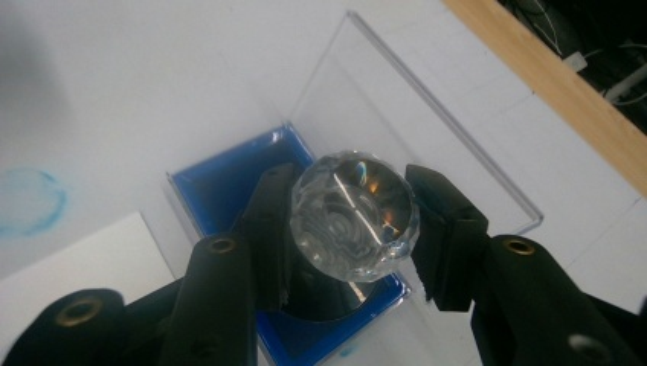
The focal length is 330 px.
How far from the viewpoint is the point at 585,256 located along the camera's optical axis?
238 millimetres

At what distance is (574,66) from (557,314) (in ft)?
5.771

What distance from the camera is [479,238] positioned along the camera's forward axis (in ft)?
0.247

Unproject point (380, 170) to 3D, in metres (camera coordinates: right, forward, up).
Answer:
(0.016, 0.091, 0.003)

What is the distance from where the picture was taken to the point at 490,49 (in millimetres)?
320

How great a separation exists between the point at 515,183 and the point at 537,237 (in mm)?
43

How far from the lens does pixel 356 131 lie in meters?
0.253

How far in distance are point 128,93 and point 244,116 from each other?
0.084 m

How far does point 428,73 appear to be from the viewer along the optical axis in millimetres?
294

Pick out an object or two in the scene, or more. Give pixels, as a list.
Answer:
- clear faceted stamp handle (354, 214)

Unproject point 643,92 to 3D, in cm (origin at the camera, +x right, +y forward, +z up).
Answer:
(122.2, 126.0, 34.6)

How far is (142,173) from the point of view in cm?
21.3

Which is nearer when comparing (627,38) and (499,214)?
(499,214)

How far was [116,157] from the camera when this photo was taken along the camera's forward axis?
215 millimetres

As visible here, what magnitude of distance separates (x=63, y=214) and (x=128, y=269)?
0.175ft

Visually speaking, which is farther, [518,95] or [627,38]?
[627,38]

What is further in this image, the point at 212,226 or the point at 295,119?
the point at 295,119

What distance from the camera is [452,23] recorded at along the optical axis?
0.330m
